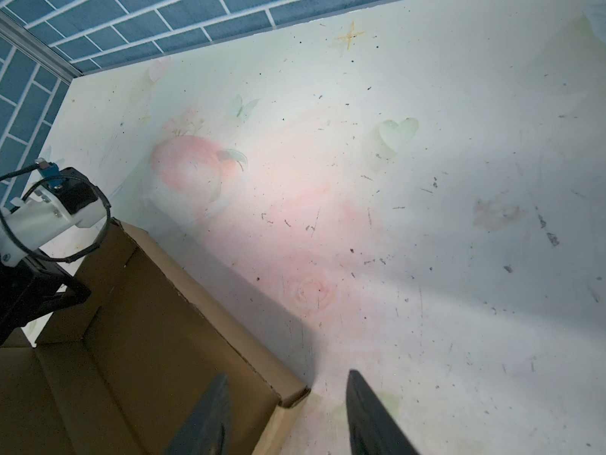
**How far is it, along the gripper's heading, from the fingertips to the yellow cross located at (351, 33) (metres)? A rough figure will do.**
0.30

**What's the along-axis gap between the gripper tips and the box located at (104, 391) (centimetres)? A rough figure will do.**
13

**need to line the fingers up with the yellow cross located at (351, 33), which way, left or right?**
right

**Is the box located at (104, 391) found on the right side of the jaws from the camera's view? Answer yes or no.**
No.

